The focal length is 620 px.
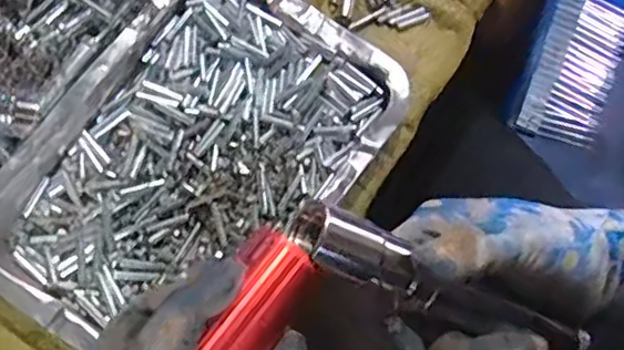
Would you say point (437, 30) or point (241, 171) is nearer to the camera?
point (241, 171)

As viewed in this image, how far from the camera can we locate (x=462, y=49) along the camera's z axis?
17.52 inches

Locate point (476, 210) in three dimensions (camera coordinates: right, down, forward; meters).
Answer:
(0.078, 0.017, 0.296)

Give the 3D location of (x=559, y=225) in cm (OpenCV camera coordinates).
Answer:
(11.2, 2.3, 28.1)

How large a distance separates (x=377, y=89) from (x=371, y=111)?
0.050 feet

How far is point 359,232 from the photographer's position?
25.3 cm

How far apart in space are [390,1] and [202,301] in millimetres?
307

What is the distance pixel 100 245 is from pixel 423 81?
0.237 metres

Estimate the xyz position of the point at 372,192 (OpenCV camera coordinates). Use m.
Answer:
(0.040, 0.011, 0.410)

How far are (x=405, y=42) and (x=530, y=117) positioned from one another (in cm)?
54.3

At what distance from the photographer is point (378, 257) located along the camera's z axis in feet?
0.844

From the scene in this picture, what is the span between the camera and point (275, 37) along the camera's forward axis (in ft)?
1.391

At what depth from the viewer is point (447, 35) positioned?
442mm

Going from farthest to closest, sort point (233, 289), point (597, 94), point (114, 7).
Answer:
point (597, 94) → point (114, 7) → point (233, 289)

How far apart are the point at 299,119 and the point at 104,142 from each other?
0.126m

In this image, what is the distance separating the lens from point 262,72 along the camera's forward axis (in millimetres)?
417

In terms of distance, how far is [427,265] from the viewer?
251 mm

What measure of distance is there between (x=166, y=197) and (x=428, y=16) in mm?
226

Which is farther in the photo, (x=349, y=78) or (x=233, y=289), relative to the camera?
(x=349, y=78)

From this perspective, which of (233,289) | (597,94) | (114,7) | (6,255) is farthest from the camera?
(597,94)

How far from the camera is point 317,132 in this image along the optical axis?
402mm

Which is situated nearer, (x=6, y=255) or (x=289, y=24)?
(x=6, y=255)

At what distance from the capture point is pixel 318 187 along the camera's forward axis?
394 millimetres
